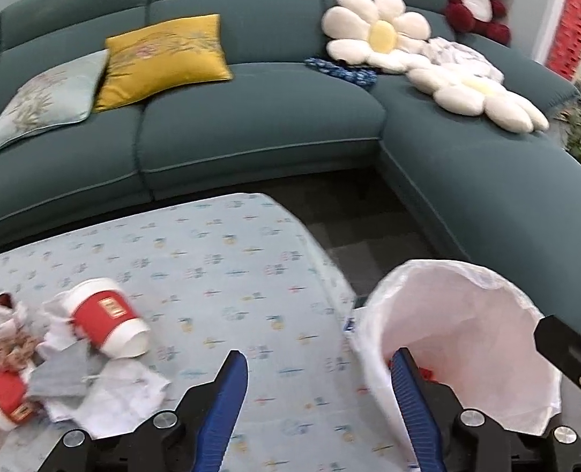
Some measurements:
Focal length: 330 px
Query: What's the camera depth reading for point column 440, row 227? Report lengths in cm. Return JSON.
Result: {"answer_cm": 70.9}
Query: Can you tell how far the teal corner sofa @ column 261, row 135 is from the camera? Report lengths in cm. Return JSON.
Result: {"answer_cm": 83.5}
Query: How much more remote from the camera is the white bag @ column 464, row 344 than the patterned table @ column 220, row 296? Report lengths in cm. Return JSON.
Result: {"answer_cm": 7.0}
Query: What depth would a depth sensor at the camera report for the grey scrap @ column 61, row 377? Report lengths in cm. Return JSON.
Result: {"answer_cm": 23.4}
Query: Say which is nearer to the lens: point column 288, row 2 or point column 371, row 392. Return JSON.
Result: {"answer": "point column 371, row 392"}
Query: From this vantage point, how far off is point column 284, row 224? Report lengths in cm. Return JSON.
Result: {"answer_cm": 45.5}
